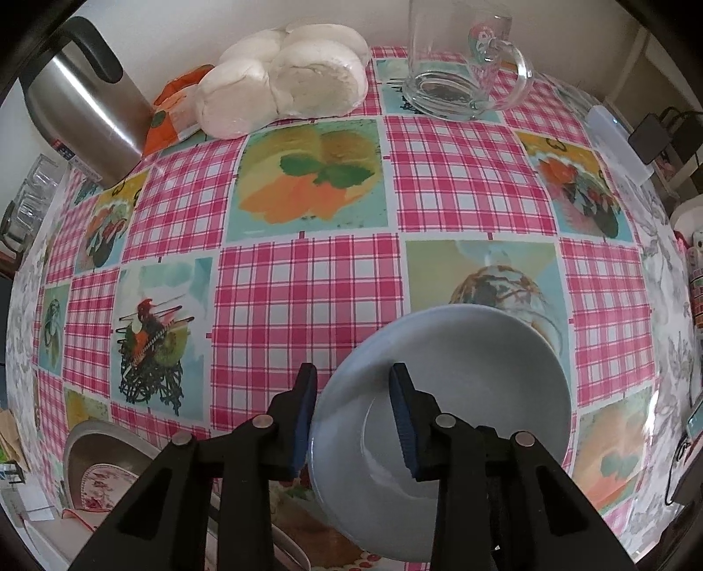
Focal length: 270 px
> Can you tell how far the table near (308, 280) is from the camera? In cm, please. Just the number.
16.1
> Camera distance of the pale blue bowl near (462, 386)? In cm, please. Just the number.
12.0
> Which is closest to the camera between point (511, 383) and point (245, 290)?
point (511, 383)
